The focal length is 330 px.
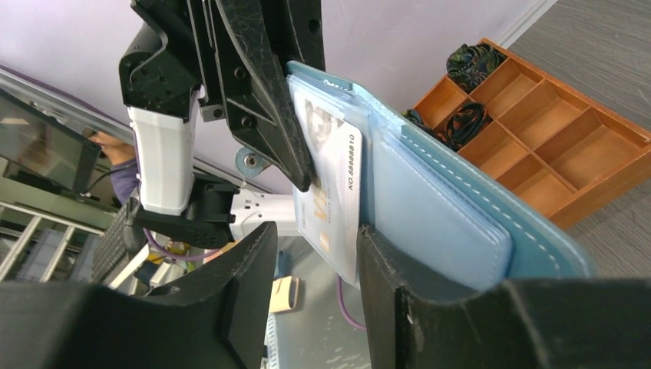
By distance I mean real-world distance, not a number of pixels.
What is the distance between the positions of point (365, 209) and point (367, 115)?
1.53 inches

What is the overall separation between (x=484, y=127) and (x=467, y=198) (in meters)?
0.470

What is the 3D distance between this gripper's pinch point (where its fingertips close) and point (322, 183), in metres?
0.021

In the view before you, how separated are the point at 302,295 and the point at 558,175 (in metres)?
0.551

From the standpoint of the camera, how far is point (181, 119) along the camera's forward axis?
1.049 ft

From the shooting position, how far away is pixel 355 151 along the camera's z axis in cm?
12.3

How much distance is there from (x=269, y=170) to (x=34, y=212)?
3.974 meters

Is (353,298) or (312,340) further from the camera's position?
(312,340)

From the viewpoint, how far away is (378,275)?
0.304 ft

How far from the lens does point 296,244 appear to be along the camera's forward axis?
33.96 inches

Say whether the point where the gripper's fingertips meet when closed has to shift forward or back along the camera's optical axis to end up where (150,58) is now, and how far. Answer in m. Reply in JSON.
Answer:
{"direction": "forward", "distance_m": 0.109}

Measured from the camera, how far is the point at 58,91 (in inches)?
23.15

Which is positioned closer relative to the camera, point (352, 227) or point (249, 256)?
point (249, 256)

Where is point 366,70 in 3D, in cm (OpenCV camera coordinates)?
(9.3, -24.2, 68.1)

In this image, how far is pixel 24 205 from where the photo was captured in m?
3.467

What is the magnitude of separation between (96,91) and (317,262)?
0.558 meters

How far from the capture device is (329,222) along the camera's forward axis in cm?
15.8

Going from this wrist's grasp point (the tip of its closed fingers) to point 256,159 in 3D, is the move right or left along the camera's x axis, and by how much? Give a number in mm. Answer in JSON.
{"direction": "left", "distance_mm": 38}

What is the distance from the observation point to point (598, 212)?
391 mm

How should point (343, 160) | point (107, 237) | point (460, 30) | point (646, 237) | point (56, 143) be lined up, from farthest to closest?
point (107, 237) → point (460, 30) → point (56, 143) → point (646, 237) → point (343, 160)

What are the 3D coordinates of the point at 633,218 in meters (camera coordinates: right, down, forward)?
(0.346, 0.033, 0.364)

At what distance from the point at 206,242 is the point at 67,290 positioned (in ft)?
1.504

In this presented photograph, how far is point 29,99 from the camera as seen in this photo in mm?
567

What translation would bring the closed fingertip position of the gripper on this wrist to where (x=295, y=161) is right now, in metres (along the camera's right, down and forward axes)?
(-0.009, -0.031, 0.006)

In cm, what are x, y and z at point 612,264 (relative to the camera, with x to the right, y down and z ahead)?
(32.0, 8.3, 36.2)

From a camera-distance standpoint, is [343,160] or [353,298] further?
[353,298]

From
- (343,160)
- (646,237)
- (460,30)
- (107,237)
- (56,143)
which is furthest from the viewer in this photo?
(107,237)
